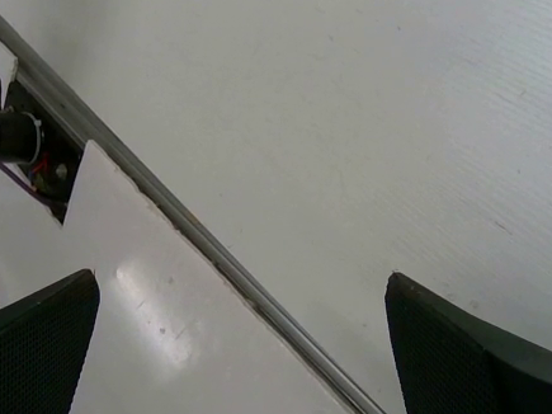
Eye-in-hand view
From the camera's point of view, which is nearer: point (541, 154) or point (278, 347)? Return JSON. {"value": "point (541, 154)"}
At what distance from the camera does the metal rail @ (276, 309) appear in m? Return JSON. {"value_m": 0.413}
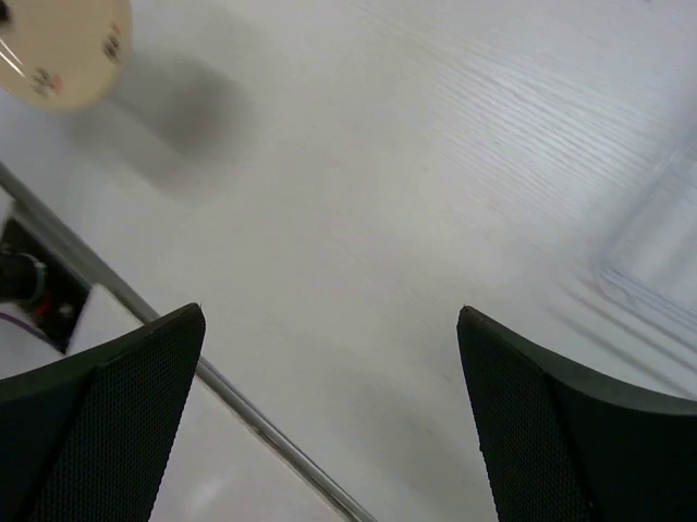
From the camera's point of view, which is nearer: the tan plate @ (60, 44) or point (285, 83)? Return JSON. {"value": "tan plate @ (60, 44)"}
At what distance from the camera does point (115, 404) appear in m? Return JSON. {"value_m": 0.094}
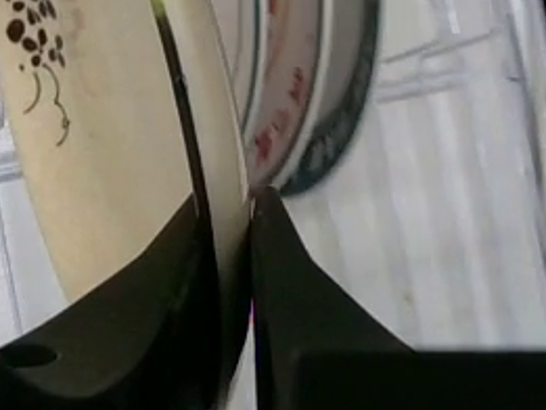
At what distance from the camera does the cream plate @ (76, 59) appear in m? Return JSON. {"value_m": 0.206}
